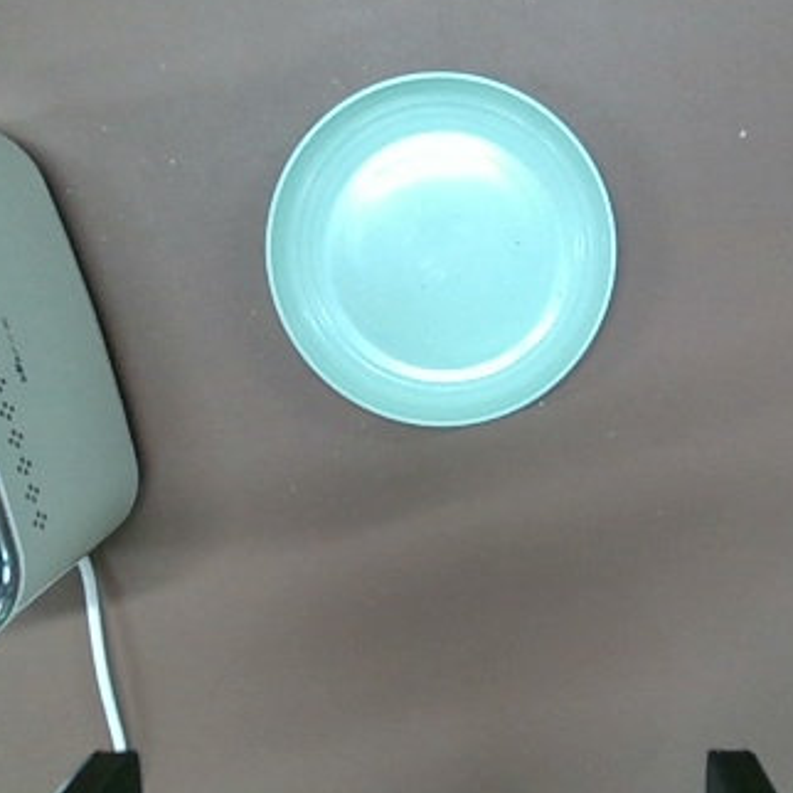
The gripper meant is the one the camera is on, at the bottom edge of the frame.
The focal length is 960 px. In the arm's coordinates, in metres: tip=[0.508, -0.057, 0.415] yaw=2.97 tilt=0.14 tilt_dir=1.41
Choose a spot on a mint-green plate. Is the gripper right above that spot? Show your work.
Mint-green plate: pixel (442, 249)
Spot straight below the gripper: (469, 355)
Offset right in the picture ~ -0.015 m
Offset up in the picture ~ 0.062 m
Picture right, in the arm's axes = (cos(yaw), sin(yaw)) = (cos(2.97), sin(2.97)) = (-0.985, 0.171)
Picture up, in the arm's axes = (-sin(yaw), cos(yaw)) = (-0.171, -0.985)
Move = offset right * picture right + offset up * picture up = -0.015 * (-0.985, 0.171) + 0.062 * (-0.171, -0.985) = (0.004, -0.064) m
Target = tip + move = (0.508, -0.057) + (0.004, -0.064) = (0.512, -0.121) m
Distance to move = sqrt(0.004**2 + (-0.064)**2) = 0.064 m
Lined up (within 0.02 m)? 0.064 >= 0.02, so no
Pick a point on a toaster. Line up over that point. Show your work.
Toaster: pixel (13, 375)
Spot straight below the gripper: (469, 355)
Offset right in the picture ~ -0.209 m
Offset up in the picture ~ 0.019 m, ignoring height (the point only appears below the landing spot because of the viewpoint)
Picture right, in the arm's axes = (cos(yaw), sin(yaw)) = (cos(2.97), sin(2.97)) = (-0.985, 0.171)
Picture up, in the arm's axes = (-sin(yaw), cos(yaw)) = (-0.171, -0.985)
Move = offset right * picture right + offset up * picture up = -0.209 * (-0.985, 0.171) + 0.019 * (-0.171, -0.985) = (0.203, -0.054) m
Target = tip + move = (0.508, -0.057) + (0.203, -0.054) = (0.711, -0.111) m
Distance to move = sqrt(0.203**2 + (-0.054)**2) = 0.210 m
Lined up before moving (within 0.02 m)? 0.210 >= 0.02, so no
